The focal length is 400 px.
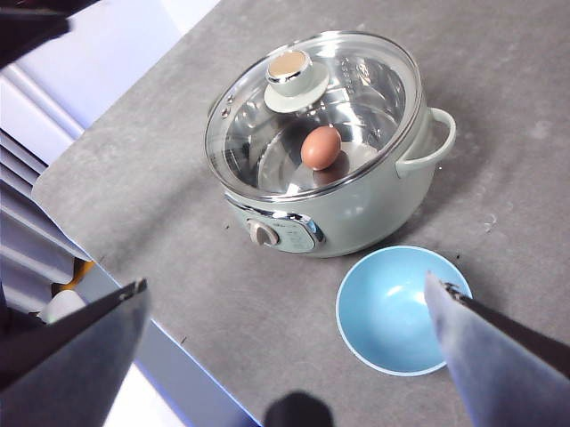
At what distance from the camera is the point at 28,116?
132.9cm

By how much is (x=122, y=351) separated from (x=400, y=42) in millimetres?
661

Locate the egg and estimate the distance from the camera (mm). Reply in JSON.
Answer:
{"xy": [321, 149], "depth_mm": 462}

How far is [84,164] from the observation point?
77.9cm

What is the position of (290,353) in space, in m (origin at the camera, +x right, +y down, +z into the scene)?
(-0.001, 0.153, 0.433)

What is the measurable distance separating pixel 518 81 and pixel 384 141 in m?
0.200

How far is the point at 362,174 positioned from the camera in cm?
35.9

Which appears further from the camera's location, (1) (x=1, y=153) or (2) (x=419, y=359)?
(1) (x=1, y=153)

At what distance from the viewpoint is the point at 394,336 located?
1.291 feet

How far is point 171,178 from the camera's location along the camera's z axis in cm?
66.8

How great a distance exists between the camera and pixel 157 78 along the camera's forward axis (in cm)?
87.0

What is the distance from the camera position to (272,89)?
0.406 meters

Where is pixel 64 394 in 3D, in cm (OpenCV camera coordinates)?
(-4.9, 4.0, 8.7)

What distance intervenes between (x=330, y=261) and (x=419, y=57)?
35.7 cm

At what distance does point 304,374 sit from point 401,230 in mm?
192

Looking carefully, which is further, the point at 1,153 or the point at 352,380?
the point at 1,153

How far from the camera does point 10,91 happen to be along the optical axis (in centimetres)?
127.3

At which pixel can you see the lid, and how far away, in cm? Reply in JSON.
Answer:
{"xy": [338, 97], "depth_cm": 50.8}
